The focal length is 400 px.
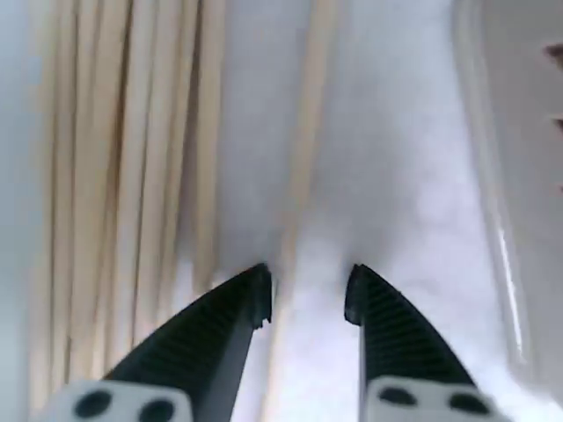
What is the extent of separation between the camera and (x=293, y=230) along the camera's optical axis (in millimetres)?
122

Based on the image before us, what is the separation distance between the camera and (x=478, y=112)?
0.114 meters

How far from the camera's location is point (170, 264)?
0.404ft

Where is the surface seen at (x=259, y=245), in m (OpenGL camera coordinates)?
(-0.009, -0.011, -0.124)

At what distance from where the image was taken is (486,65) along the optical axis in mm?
110

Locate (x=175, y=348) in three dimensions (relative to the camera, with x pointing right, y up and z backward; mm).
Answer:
(-26, -32, -92)

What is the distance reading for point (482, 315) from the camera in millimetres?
134

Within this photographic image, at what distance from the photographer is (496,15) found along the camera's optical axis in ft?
0.345

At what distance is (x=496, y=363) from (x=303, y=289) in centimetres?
7.5

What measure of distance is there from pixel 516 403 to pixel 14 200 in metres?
0.182

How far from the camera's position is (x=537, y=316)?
0.435 feet

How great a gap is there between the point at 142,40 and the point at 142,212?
0.155ft

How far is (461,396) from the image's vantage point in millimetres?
77

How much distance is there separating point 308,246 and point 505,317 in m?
0.073

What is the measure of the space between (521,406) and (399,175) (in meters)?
0.103

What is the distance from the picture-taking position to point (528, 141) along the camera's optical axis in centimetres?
11.3

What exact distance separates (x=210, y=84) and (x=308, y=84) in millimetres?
27

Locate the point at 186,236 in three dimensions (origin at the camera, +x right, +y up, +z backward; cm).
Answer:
(-3.2, -0.8, -12.3)
